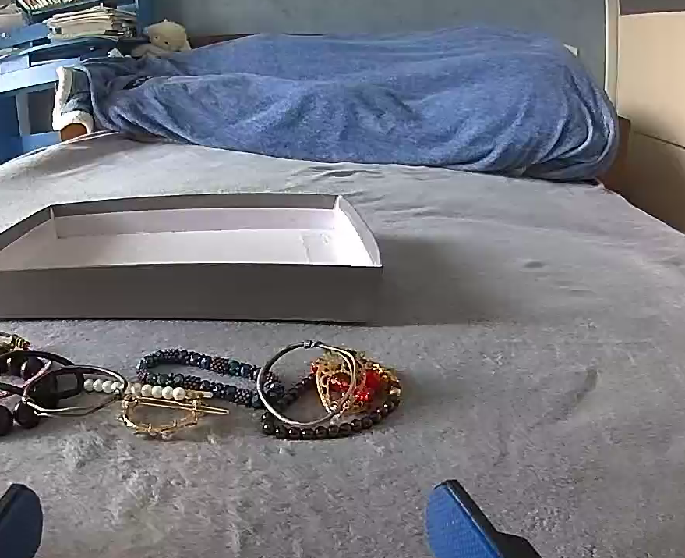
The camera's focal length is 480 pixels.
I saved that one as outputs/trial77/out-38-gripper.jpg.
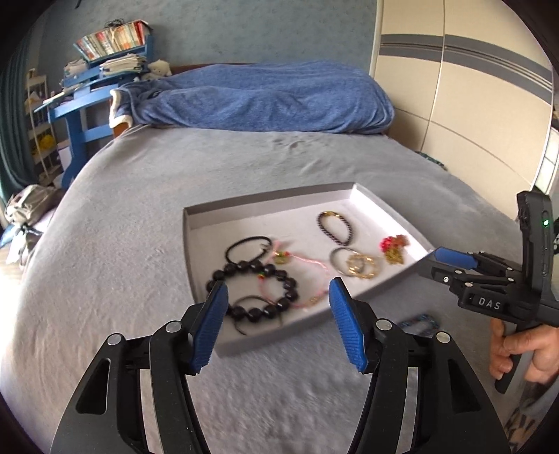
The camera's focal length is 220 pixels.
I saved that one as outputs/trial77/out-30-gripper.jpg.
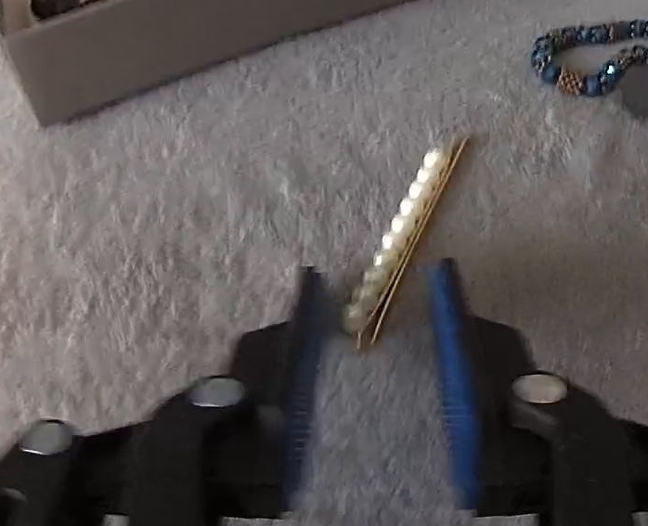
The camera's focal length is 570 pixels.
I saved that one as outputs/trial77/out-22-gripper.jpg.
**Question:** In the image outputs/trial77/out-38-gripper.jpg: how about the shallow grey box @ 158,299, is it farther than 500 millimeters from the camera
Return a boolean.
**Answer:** False

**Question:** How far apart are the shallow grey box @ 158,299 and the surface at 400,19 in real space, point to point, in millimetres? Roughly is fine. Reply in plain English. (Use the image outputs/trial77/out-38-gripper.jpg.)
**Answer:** A string stretched from the shallow grey box @ 158,299 to the surface at 400,19 would measure 1801 millimeters.

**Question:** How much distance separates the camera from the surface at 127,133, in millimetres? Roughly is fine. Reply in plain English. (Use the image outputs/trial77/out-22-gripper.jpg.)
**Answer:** The distance between the lens and the surface at 127,133 is 160 millimeters.

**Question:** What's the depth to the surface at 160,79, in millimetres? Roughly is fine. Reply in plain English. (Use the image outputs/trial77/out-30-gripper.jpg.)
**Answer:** Judging by eye, the surface at 160,79 is 857 millimeters from the camera.

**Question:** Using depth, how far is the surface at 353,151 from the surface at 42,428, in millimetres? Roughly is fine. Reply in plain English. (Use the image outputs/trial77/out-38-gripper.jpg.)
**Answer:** The direct distance between the surface at 353,151 and the surface at 42,428 works out to 959 millimeters.

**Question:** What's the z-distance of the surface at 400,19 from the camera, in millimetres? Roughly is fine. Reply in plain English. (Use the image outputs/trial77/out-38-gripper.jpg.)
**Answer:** The scene depth at the surface at 400,19 is 1695 millimeters.

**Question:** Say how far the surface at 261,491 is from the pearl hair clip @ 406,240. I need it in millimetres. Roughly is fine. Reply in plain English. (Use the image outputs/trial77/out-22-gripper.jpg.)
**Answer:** The straight-line distance between the surface at 261,491 and the pearl hair clip @ 406,240 is 81 millimeters.

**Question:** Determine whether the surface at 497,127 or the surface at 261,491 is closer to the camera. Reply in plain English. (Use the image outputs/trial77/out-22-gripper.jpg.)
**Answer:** In the comparison between the surface at 497,127 and the surface at 261,491, the closer to the camera is the surface at 261,491.

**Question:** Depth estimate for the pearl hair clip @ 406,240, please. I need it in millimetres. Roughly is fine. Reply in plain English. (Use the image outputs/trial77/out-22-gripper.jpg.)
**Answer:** In camera coordinates, the pearl hair clip @ 406,240 has a depth of 138 millimeters.

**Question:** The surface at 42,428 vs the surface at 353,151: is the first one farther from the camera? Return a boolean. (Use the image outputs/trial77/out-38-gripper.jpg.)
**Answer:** False

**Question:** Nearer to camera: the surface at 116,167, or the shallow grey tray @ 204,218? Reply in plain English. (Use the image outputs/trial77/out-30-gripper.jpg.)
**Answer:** Checking the surface at 116,167 against the shallow grey tray @ 204,218, the one with less depth is the shallow grey tray @ 204,218.

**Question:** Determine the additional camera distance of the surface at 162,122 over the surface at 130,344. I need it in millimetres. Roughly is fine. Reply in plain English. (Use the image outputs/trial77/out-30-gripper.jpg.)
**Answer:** The difference in camera distance, the surface at 162,122 minus the surface at 130,344, is 671 millimeters.

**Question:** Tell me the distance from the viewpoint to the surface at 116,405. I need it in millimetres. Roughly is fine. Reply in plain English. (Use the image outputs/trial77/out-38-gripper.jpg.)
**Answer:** The picture puts the surface at 116,405 at a depth of 198 millimeters.

